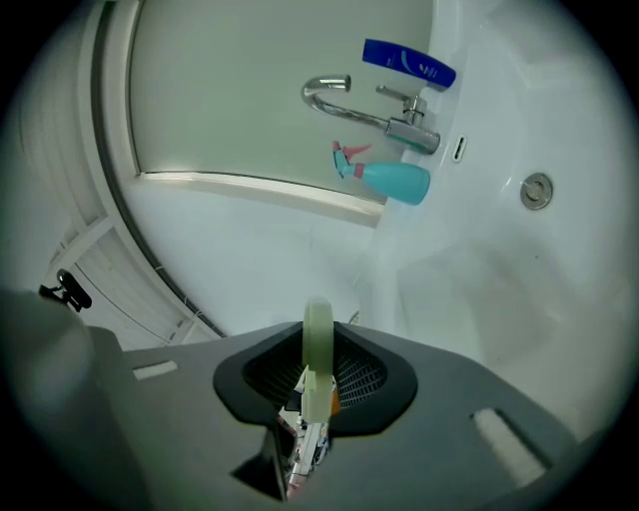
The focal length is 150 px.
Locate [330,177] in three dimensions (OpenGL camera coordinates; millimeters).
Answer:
(34, 267, -504)

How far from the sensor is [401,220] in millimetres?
346

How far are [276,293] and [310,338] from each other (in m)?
0.80

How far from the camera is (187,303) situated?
5.561 ft

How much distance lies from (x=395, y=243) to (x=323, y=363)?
1.158 feet

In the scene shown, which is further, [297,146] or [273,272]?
[273,272]

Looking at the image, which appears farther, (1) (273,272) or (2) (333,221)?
(1) (273,272)

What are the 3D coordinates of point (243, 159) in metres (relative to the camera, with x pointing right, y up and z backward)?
(-0.320, 0.380, -0.520)

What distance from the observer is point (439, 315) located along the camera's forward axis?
0.16m

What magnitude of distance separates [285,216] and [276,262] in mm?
248

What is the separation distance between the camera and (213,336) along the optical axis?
2.37 m

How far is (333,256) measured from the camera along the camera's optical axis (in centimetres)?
54.3

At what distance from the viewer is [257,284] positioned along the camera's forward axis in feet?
2.69

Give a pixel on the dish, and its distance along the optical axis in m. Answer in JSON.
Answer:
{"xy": [317, 350], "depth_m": 0.088}

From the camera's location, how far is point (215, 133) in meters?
0.46

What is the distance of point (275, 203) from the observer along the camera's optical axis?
0.47 metres

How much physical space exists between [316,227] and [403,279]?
30.3cm

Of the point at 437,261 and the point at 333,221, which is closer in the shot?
the point at 437,261
